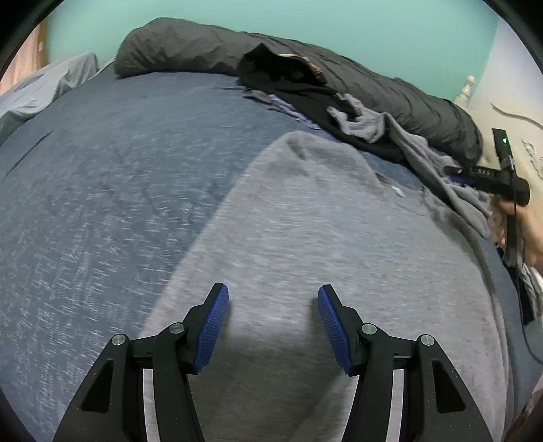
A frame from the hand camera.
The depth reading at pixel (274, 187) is 21cm.
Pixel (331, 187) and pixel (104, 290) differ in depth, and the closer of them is pixel (104, 290).
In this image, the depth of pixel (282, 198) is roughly 21cm.
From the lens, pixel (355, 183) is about 28cm away.
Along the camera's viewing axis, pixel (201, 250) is 16cm out.
